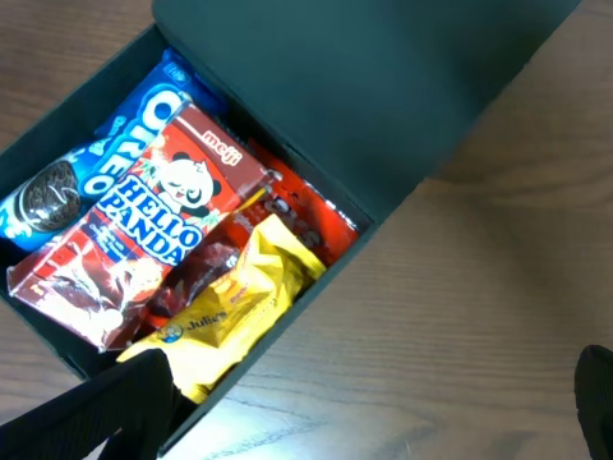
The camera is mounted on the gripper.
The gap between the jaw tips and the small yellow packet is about 165mm.
